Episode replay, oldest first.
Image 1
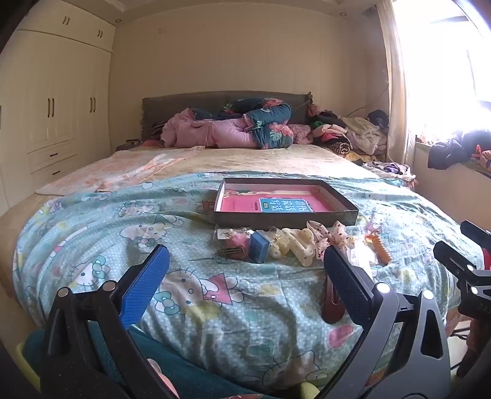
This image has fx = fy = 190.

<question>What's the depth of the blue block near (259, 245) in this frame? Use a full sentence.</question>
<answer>The blue block near (259, 245) has a depth from the camera of 10.5 inches.</answer>
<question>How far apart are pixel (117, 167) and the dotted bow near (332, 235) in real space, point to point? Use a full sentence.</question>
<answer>Pixel (117, 167) and the dotted bow near (332, 235) sit about 42.4 inches from each other.</answer>
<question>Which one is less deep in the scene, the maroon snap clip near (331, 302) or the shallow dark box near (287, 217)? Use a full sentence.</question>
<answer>Of the maroon snap clip near (331, 302) and the shallow dark box near (287, 217), the camera is closer to the maroon snap clip.</answer>
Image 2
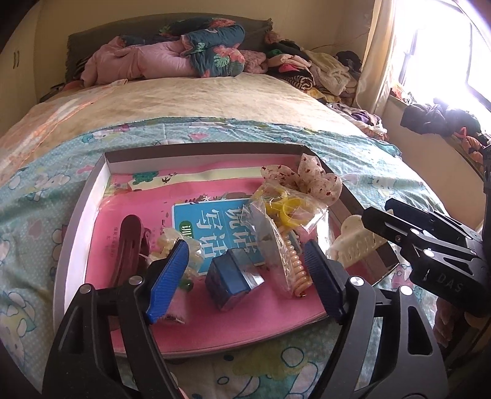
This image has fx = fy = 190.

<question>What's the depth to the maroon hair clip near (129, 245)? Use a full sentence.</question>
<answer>The camera is separated from the maroon hair clip near (129, 245) by 5.3 inches.</answer>
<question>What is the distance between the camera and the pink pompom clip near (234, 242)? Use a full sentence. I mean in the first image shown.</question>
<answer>The photo places the pink pompom clip near (234, 242) at a depth of 10.8 inches.</answer>
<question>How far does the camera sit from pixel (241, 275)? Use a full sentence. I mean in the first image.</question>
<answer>Seen from the camera, pixel (241, 275) lies at a depth of 9.7 inches.</answer>
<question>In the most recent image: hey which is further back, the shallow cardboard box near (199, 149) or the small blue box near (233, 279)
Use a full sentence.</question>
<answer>Checking the shallow cardboard box near (199, 149) against the small blue box near (233, 279), the farther from the camera turns out to be the shallow cardboard box.</answer>
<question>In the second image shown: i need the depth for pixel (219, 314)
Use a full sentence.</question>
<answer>Judging by eye, pixel (219, 314) is 4.9 inches from the camera.</answer>
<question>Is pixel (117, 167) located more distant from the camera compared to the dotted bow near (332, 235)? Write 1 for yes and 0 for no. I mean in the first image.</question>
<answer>1</answer>
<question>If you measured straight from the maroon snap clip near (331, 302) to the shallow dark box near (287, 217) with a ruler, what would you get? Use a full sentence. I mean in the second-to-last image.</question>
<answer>The maroon snap clip near (331, 302) and the shallow dark box near (287, 217) sit about 7.1 inches from each other.</answer>
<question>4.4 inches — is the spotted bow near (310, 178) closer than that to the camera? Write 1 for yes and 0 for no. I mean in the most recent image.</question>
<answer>0</answer>
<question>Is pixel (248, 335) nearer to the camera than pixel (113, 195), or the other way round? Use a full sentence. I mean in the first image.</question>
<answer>Out of pixel (113, 195) and pixel (248, 335), closest to the camera is pixel (248, 335).</answer>
